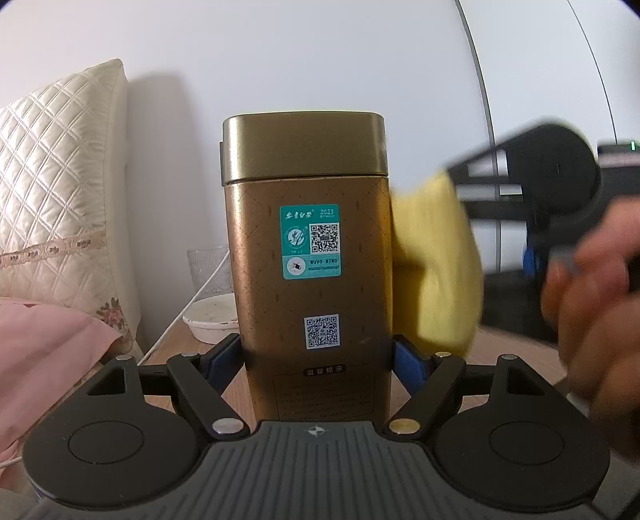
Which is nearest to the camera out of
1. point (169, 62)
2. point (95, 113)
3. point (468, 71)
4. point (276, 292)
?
point (276, 292)

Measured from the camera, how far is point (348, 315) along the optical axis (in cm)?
11.3

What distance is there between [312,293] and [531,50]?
0.67m

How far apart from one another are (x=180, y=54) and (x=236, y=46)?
0.12 m

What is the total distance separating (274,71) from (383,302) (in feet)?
2.01

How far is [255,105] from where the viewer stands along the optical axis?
0.54m

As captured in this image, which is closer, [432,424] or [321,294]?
[432,424]

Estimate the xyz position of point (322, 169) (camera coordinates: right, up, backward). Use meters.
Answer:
(-0.001, 0.035, -0.104)

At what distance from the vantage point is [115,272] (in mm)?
444

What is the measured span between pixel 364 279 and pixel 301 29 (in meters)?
0.69

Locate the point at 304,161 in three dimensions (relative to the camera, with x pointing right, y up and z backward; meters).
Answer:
(-0.007, 0.037, -0.103)

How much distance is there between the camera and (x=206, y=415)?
6.4 centimetres

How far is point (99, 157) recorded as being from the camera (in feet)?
1.30

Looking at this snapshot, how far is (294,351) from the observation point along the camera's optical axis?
112 millimetres

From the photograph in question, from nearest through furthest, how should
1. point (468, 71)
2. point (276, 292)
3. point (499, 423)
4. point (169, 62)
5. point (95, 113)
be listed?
point (499, 423) < point (276, 292) < point (95, 113) < point (169, 62) < point (468, 71)

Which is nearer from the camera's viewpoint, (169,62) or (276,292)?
(276,292)

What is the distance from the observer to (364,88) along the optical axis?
23.25 inches

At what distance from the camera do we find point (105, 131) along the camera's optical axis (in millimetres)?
404

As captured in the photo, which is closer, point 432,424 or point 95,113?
point 432,424

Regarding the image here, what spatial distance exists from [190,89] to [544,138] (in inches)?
24.65

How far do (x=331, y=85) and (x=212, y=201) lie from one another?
14.00 inches

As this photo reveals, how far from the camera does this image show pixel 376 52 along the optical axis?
58.2 centimetres

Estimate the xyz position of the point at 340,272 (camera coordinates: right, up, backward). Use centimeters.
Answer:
(0.6, -0.2, -11.0)
